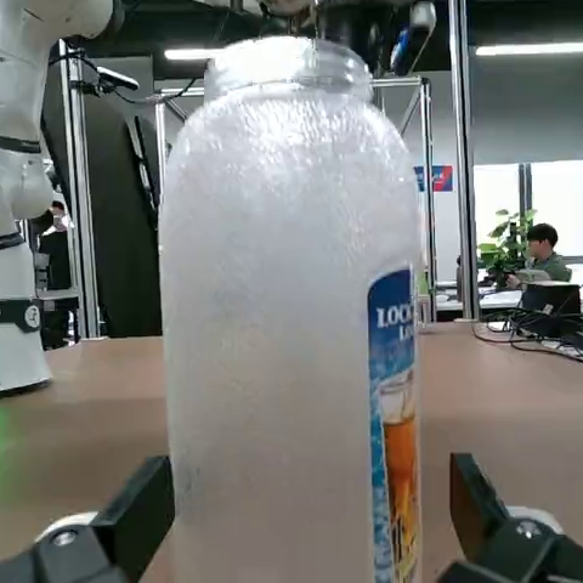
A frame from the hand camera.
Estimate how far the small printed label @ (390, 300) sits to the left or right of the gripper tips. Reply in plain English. Around 2.3 cm to the right.
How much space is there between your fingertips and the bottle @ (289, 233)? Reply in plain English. The fingertips are 7.6 cm from the bottle @ (289, 233).
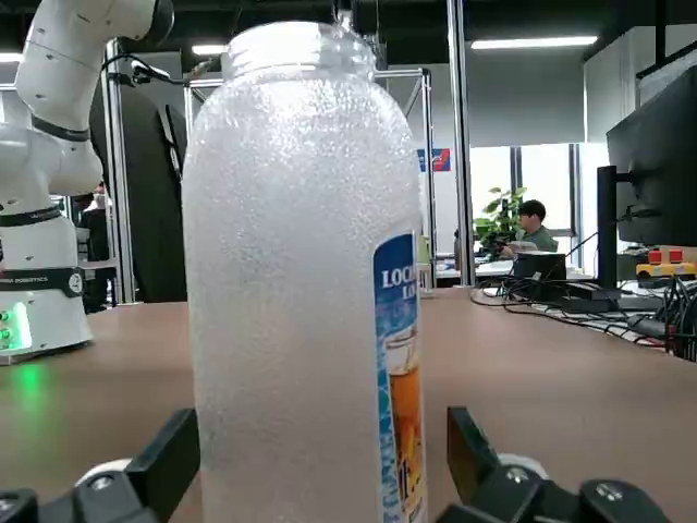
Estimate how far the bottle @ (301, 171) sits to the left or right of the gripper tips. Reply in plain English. Around 0.6 cm to the left.
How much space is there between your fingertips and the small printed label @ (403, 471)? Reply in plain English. The fingertips are 3.4 cm from the small printed label @ (403, 471).
